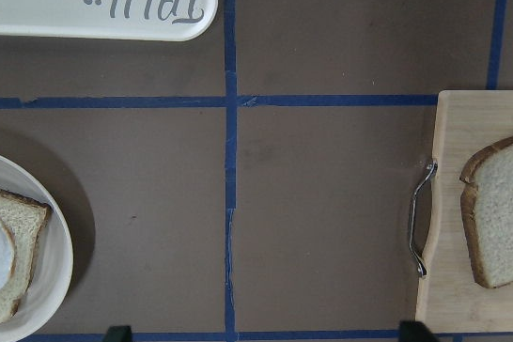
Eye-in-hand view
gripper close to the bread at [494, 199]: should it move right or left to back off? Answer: Left
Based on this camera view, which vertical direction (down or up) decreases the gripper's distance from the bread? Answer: Up
